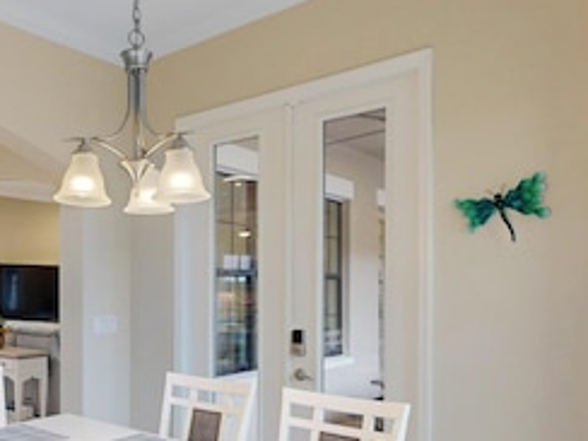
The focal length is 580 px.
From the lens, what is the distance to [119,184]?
3.73m

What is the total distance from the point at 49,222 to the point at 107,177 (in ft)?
17.8

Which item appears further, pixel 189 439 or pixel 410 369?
pixel 410 369

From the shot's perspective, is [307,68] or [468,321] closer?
[468,321]

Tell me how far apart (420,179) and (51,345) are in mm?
3837

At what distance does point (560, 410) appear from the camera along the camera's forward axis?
257cm

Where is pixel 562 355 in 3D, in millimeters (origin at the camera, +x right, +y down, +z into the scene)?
(972, 544, 2586)

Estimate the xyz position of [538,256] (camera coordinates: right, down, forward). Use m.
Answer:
(0.90, 0.17, 2.68)

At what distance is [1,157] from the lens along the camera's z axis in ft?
14.8

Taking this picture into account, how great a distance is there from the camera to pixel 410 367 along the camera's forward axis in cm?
289

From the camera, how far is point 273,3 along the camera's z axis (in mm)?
3402

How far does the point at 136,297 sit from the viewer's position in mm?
3768

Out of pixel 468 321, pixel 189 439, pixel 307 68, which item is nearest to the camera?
pixel 189 439

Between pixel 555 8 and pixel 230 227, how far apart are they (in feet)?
5.92

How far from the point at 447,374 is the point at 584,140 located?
1.05 meters

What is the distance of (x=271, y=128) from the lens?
3.43m

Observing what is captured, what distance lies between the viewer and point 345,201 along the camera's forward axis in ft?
10.9

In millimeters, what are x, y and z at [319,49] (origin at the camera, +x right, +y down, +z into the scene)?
(69, -862, 3277)

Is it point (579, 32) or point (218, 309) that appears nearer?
point (579, 32)

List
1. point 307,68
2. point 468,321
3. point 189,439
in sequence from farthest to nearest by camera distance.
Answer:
1. point 307,68
2. point 468,321
3. point 189,439

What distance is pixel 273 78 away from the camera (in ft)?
11.2

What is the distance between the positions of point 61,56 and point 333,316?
224cm

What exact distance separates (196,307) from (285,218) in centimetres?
82
